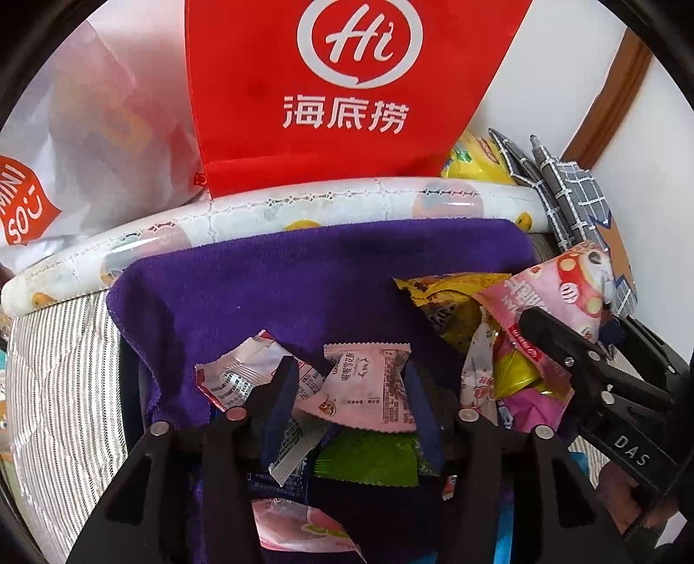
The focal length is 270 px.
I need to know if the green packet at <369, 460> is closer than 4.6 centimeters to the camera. No
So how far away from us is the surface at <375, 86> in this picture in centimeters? 14.6
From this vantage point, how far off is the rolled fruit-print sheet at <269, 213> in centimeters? 16.3
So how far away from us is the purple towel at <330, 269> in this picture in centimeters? 18.8
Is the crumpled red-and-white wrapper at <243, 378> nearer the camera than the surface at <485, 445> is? No
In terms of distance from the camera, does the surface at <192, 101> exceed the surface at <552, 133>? No
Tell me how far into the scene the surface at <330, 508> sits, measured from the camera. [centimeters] 11.7
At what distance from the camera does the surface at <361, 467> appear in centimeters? 10.1
